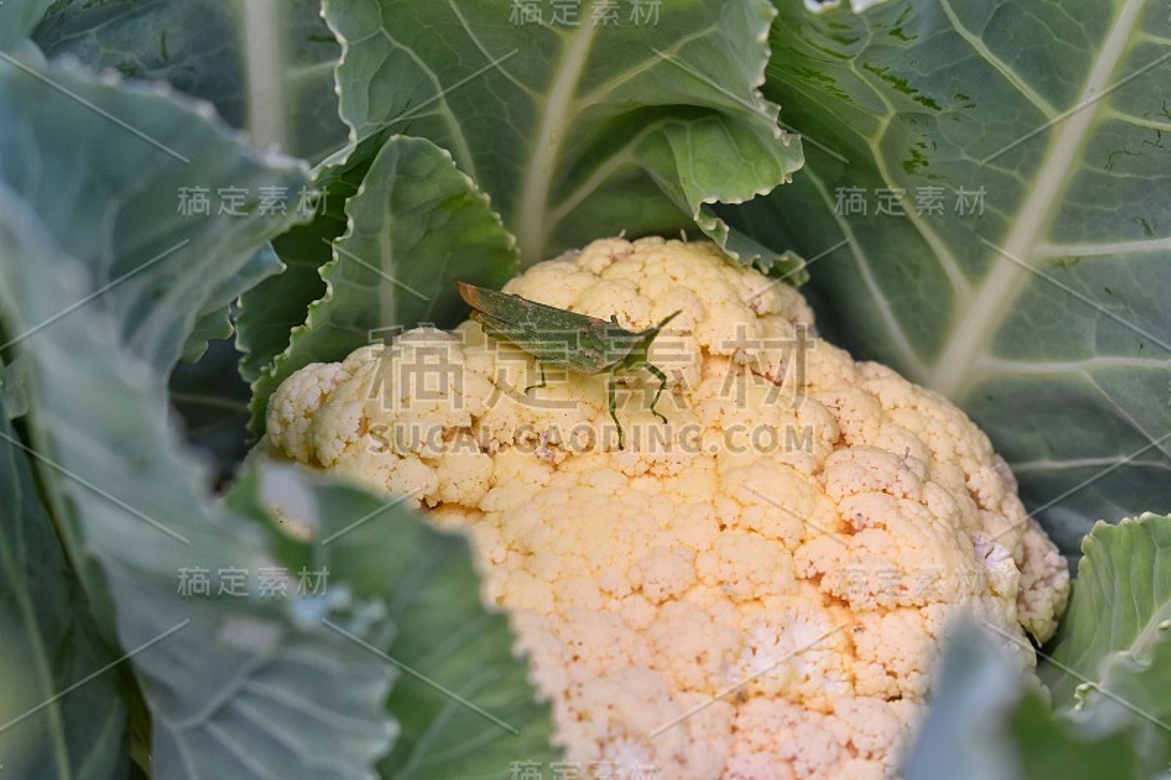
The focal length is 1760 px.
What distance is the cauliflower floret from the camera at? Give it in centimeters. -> 28.1 cm
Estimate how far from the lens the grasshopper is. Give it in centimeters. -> 28.9 cm
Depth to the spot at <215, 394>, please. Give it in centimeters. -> 34.7 cm
